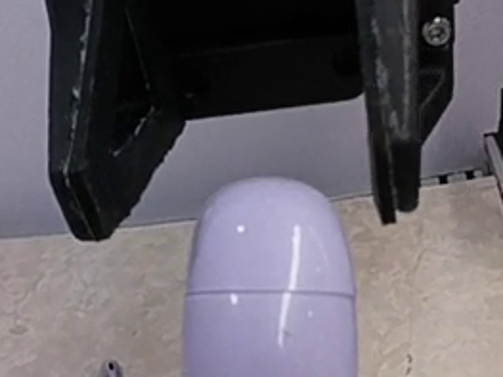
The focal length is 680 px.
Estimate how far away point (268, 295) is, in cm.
7.0
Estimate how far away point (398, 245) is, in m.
0.595
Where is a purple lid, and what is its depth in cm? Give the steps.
Location: (270, 236)
Edge pixels: (195, 235), (344, 238)
Span in pixels = √((344 - 195)² + (238 - 235)²) = 149 px
True span ≈ 1.8 cm
Depth = focal length · true span / span in pixels = 680 · 1.8 / 149 = 8.2 cm
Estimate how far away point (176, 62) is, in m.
0.162
